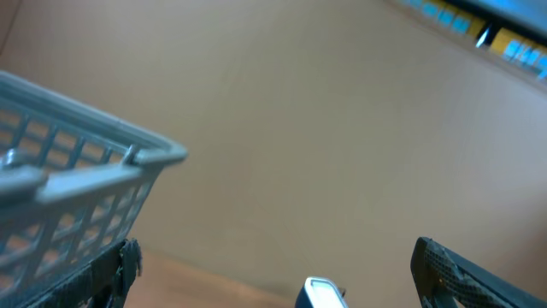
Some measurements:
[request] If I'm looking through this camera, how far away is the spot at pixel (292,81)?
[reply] 645 mm
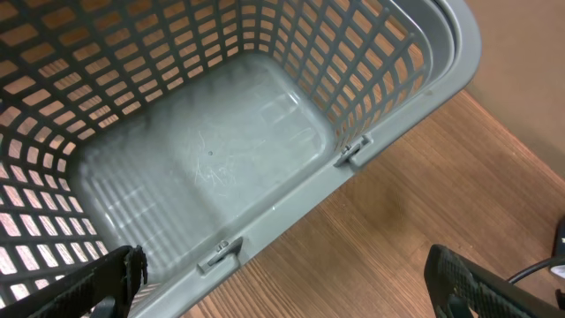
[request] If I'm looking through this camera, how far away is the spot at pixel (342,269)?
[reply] 427 mm
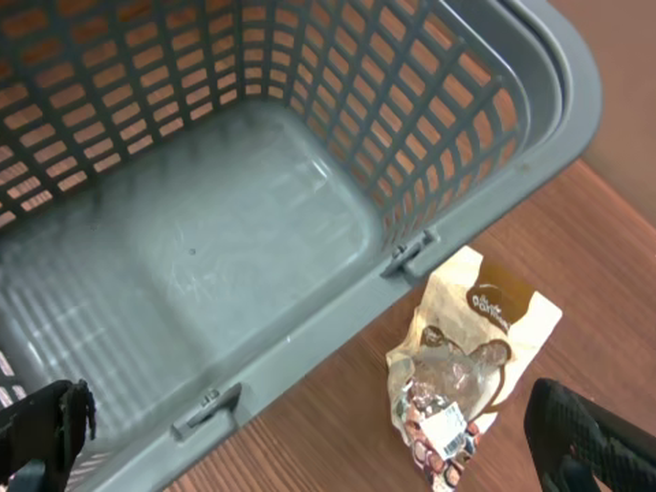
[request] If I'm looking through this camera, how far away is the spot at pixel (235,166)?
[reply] 465 mm
